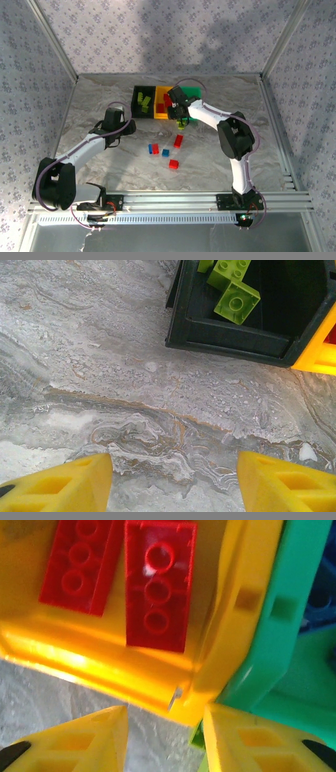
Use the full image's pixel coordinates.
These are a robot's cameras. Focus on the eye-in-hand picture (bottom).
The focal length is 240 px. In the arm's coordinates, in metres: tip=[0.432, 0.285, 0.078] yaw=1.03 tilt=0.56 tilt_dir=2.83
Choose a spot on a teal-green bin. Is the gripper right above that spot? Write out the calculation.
Teal-green bin: pixel (285, 600)
Spot straight below the gripper: (169, 707)
Offset right in the picture: about 0.037 m
Offset up in the picture: about 0.039 m
Picture right, in the arm's axes = (cos(yaw), sin(yaw)) = (cos(1.03), sin(1.03)) = (0.515, 0.857)
Picture up, in the arm's axes = (-sin(yaw), cos(yaw)) = (-0.857, 0.515)
Move = offset right * picture right + offset up * picture up = 0.037 * (0.515, 0.857) + 0.039 * (-0.857, 0.515) = (-0.014, 0.052) m
Target = tip + move = (0.432, 0.285) + (-0.014, 0.052) = (0.418, 0.337) m
Length of the move = sqrt((-0.014)^2 + 0.052^2) = 0.054 m
Lined up (within 0.02 m)? 0.054 >= 0.02, so no
